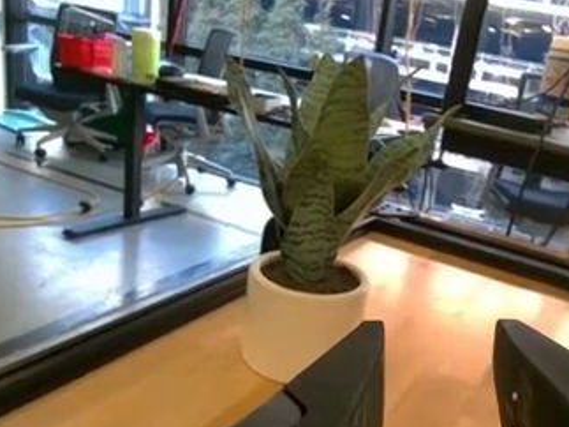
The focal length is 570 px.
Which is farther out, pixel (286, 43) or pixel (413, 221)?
I think pixel (286, 43).
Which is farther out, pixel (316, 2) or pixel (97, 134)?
I think pixel (97, 134).
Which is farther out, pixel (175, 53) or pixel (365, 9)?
I think pixel (175, 53).
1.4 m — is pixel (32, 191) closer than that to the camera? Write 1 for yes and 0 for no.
0
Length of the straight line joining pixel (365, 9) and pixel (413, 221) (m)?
Roughly 2.77 m in a straight line.
